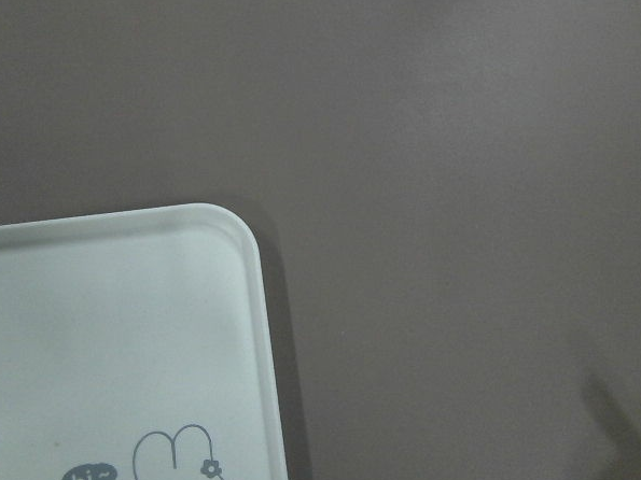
What's the range from the camera to the point at column 403, row 252? Use millimeters.

303 mm

What's the distance to the point at column 314, row 117 from the camera position? Use millimeters.

317 mm

Let me check the distance from the point at column 637, row 260 to the point at column 403, row 252. Use millimeters.

149 mm

